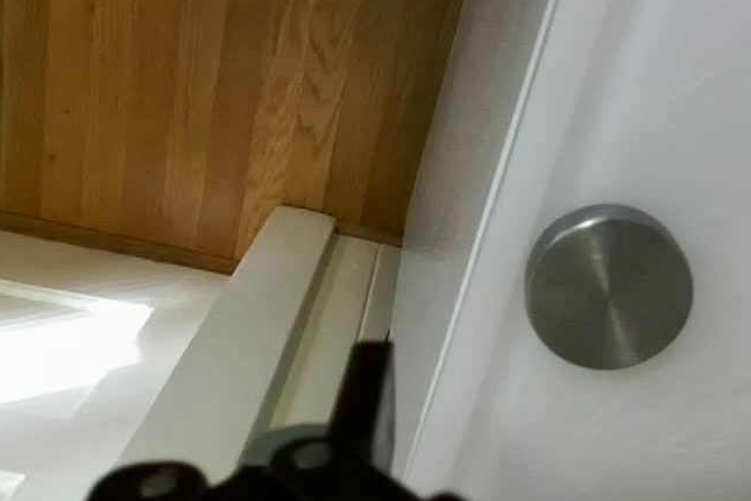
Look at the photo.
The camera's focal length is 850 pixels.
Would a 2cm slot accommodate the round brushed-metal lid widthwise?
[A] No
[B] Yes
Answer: [A]
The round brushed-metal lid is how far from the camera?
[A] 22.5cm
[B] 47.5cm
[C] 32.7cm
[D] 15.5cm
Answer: [A]
